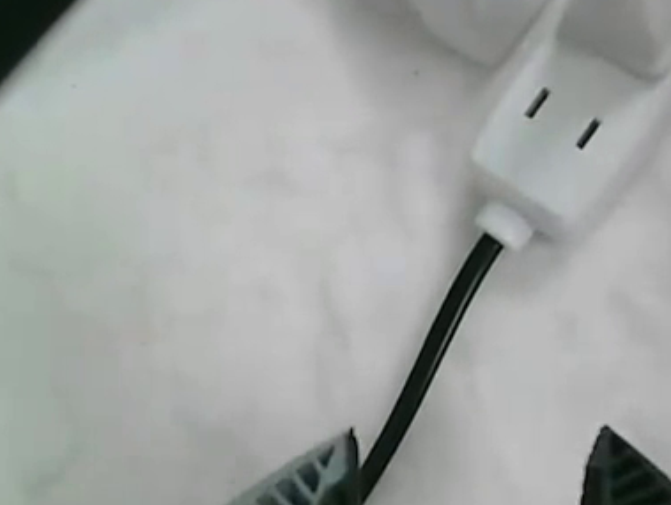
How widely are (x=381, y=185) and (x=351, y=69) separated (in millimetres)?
26

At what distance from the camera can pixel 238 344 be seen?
16.8cm

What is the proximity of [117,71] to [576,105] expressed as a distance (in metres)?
0.11

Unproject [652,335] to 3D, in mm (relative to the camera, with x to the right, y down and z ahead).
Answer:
(58, 15, 144)

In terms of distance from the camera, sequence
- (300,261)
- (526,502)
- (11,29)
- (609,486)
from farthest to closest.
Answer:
1. (11,29)
2. (300,261)
3. (526,502)
4. (609,486)

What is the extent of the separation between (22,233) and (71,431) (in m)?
0.05

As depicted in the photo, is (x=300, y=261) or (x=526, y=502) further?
(x=300, y=261)

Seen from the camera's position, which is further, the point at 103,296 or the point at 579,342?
the point at 103,296

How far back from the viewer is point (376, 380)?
0.16m

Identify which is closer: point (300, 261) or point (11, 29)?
point (300, 261)

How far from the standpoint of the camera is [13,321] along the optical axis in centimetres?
18.5

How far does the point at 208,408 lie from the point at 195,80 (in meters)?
0.07

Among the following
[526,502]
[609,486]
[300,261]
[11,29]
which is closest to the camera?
[609,486]

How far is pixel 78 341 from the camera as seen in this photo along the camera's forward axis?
180mm

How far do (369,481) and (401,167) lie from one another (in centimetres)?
6.3

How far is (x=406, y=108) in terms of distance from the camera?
0.17 metres

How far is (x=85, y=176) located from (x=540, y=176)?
0.10 meters

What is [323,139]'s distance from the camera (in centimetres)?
17.2

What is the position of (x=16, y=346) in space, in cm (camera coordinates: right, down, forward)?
(-7.1, 2.1, 18.4)

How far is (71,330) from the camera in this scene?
18.1 centimetres

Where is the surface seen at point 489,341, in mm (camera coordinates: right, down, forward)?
(30, 17, 153)

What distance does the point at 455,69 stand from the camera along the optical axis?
0.17 meters

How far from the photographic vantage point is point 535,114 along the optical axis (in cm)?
14.1
